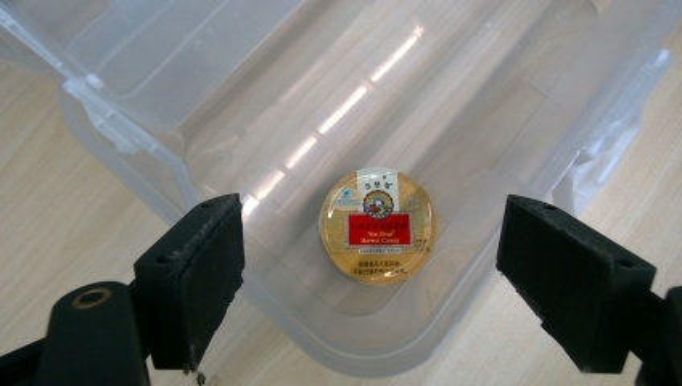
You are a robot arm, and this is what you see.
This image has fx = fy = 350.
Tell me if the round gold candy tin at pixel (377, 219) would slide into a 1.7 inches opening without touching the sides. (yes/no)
No.
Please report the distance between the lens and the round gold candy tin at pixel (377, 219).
The round gold candy tin at pixel (377, 219) sits about 20.6 centimetres away.
